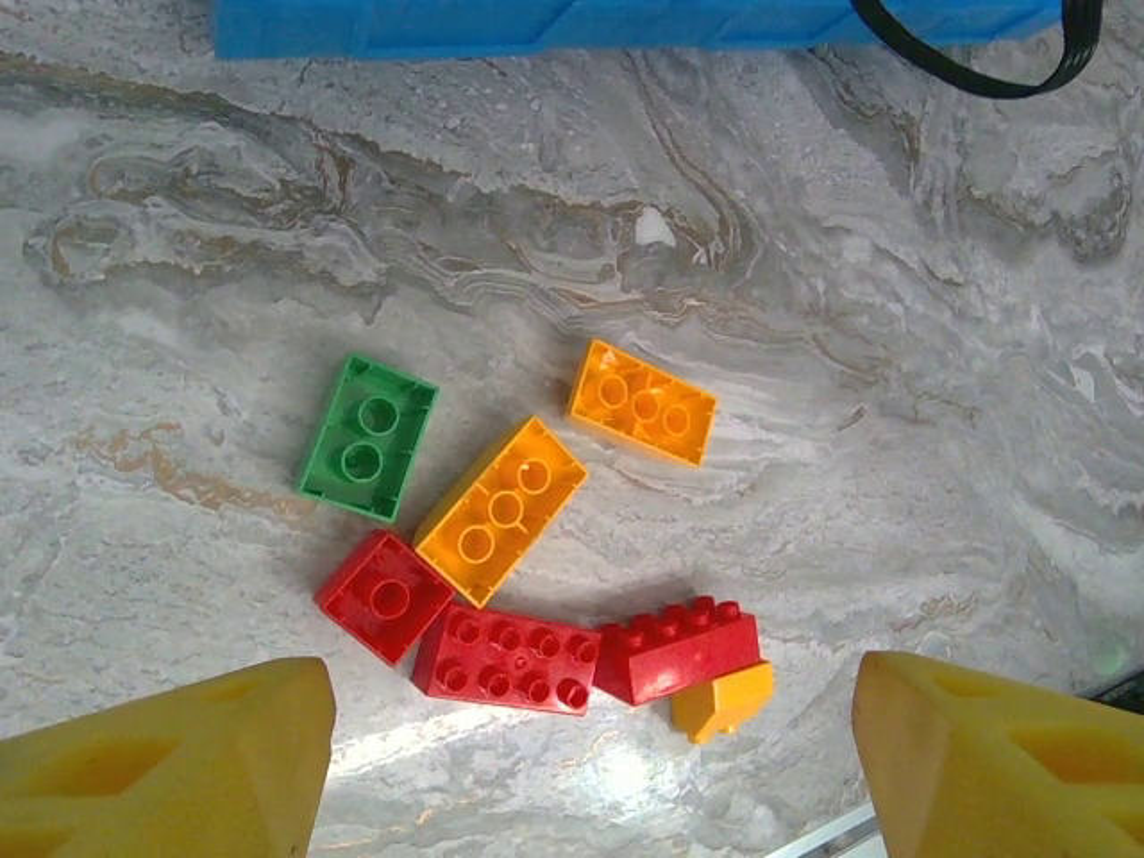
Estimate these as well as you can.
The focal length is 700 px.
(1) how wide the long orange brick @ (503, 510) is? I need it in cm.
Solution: About 3.4 centimetres across.
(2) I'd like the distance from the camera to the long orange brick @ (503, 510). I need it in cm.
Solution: Somewhere near 25.2 centimetres.
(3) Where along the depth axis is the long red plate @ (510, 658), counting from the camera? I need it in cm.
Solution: 24.9 centimetres, roughly.
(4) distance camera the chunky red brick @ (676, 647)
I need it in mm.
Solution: Somewhere near 268 millimetres.
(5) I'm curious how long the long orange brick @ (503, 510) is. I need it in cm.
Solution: I'd put the long orange brick @ (503, 510) at 6.3 centimetres.
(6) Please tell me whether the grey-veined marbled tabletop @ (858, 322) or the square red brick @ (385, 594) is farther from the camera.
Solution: The grey-veined marbled tabletop is further away.
